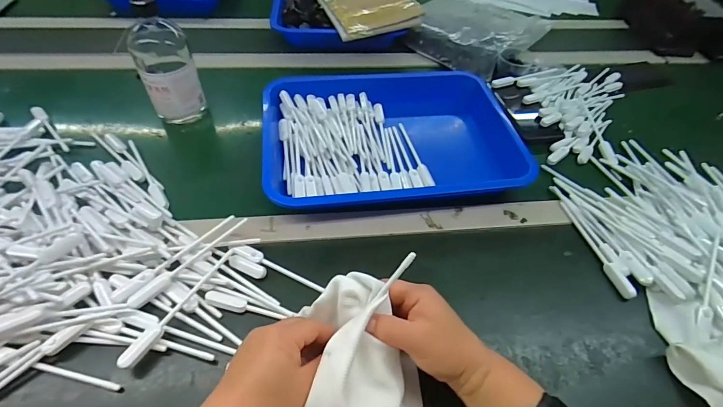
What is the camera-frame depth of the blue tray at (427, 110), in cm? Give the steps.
Edges: (260, 175), (538, 164)
True size parallel to the image plane ~ 41.6 cm
Apparent size = sqrt((538 - 260)**2 + (175 - 164)**2) = 278 px
Focal length ~ 370 px
Distance = focal length * true size / apparent size = 370 * 41.6 / 278 = 55.4 cm
